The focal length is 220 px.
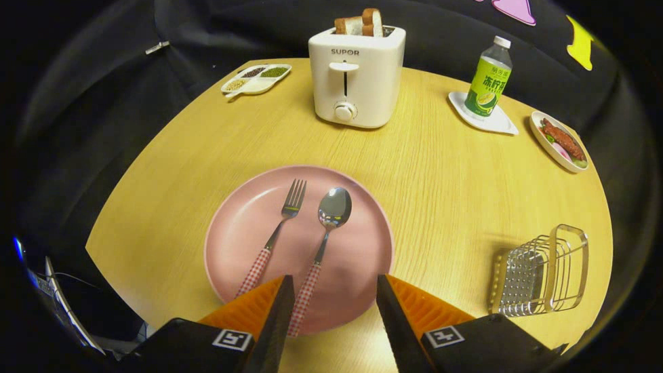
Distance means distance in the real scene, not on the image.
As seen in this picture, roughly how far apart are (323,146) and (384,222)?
0.165m

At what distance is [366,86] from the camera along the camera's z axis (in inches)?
10.48

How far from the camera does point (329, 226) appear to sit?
9.34 inches

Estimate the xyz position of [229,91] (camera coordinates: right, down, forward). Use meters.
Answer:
(-0.247, -0.266, 0.452)

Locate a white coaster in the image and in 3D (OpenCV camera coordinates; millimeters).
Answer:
(504, 123), at (352, -153, 337)

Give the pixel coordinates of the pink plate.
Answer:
[236,226]

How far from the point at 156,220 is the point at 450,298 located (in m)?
0.407

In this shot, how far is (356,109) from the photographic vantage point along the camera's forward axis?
0.305 m

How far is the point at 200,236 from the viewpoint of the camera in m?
0.242

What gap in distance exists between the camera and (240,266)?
0.212 m

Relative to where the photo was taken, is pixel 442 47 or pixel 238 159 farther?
pixel 442 47

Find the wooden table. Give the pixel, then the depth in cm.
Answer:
[439,172], 28.0 cm

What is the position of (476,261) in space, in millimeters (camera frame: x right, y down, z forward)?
(165, 96, 200)

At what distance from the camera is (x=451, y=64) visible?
487mm

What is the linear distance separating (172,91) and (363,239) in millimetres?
943

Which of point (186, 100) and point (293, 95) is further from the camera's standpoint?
point (186, 100)

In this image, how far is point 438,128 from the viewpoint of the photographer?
0.343 meters

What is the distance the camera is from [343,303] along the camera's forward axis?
0.184 meters

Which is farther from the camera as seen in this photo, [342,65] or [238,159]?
[238,159]

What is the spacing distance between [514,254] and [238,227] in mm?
319
